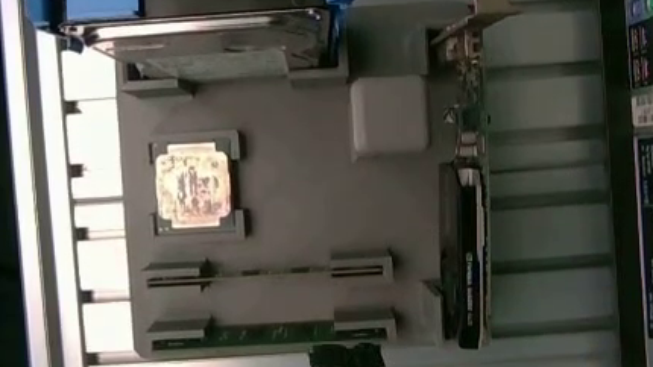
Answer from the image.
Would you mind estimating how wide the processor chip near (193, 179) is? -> 4.4 cm.
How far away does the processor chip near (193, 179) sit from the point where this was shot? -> 34.9 cm.
